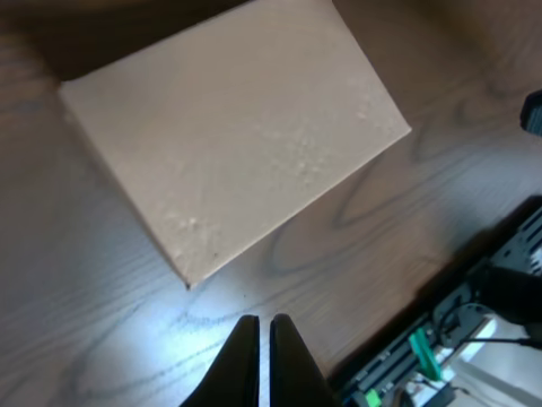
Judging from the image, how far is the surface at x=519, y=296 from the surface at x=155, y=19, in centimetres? 49.3cm
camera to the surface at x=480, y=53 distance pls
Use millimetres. 503mm
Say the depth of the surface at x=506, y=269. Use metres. 0.476m
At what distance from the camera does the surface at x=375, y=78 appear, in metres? 0.295m
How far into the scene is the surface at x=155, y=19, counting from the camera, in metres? 0.315m
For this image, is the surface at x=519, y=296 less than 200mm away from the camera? no
